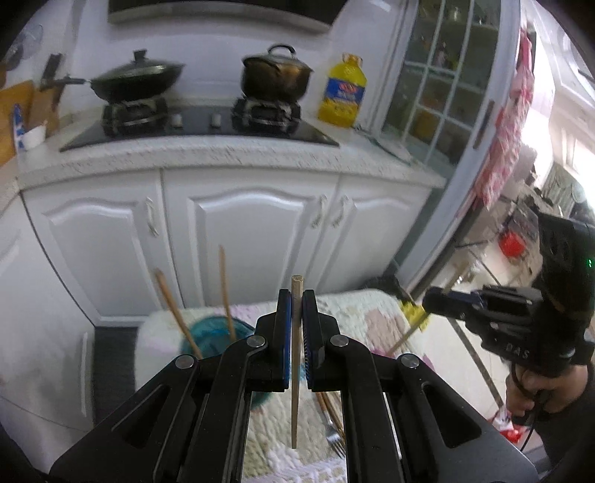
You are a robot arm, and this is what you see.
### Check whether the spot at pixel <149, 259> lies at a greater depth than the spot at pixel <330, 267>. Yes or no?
no

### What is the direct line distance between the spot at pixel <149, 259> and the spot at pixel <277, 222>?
15.0 inches

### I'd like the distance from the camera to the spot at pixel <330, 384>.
2.6 inches

